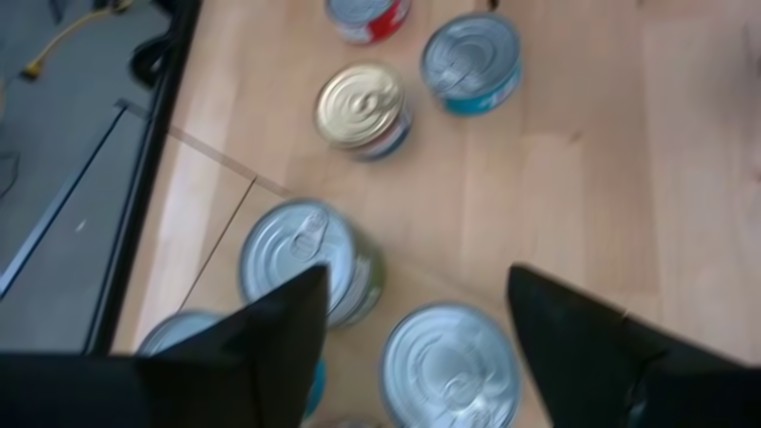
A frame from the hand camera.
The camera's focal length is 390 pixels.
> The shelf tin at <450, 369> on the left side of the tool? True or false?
false
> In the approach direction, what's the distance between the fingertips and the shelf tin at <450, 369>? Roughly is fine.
91 millimeters
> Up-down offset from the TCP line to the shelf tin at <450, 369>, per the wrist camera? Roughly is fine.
110 millimeters down
